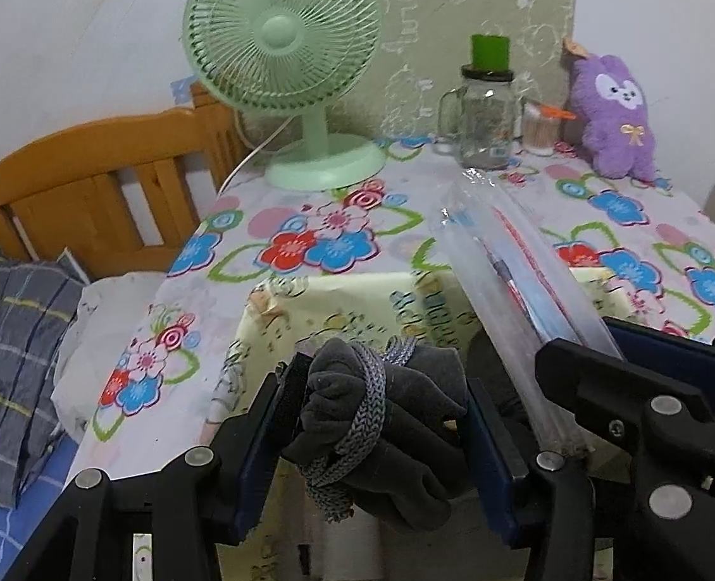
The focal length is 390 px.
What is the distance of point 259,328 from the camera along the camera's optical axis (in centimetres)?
18.7

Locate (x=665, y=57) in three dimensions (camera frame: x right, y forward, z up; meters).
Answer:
(0.564, 0.447, 0.427)

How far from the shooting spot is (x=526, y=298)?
0.384ft

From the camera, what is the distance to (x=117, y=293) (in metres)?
0.514

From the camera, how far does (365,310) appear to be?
0.202 meters

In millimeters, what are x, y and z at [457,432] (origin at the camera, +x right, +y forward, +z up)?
(29, 105, -41)

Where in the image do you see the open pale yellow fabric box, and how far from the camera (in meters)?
[341,303], 0.201 meters

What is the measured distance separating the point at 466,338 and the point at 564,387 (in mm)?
118

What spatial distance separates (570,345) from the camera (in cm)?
9.3

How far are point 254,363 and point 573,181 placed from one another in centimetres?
49.3

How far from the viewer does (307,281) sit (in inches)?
7.75

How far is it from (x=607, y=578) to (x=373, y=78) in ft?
2.134

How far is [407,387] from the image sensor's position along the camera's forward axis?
0.104 metres

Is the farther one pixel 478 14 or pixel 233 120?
pixel 233 120

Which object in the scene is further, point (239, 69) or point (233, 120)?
point (233, 120)

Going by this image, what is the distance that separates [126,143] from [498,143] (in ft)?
2.079

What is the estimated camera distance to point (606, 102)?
1.466ft

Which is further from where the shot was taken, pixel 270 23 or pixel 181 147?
pixel 181 147
